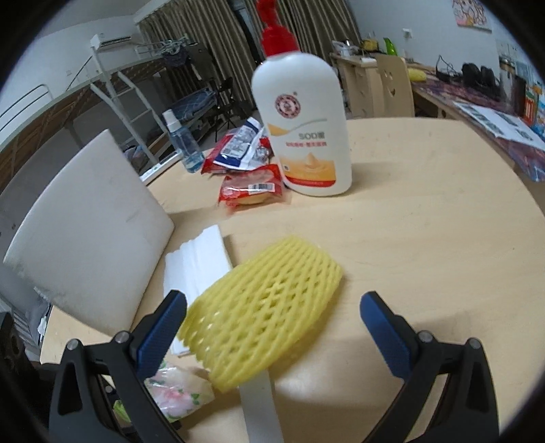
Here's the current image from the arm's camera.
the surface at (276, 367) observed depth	12 cm
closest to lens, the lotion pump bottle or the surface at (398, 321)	the surface at (398, 321)
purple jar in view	no
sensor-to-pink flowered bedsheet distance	can't see any pink flowered bedsheet
